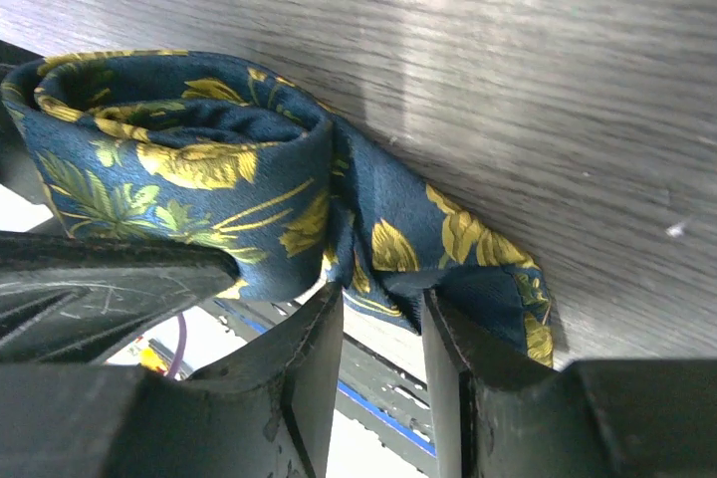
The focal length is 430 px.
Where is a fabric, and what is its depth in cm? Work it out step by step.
Position in the image: (188, 149)
Endpoints: (2, 87), (549, 300)
Apparent size = √((549 − 2)² + (300 − 87)²) = 587 px
Actual size ≈ 14.3 cm
Distance = focal length × actual size ÷ apparent size = 430 × 14.3 ÷ 587 = 10.5 cm
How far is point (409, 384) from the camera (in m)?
0.212
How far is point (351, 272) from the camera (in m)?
0.132
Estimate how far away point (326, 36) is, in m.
0.110
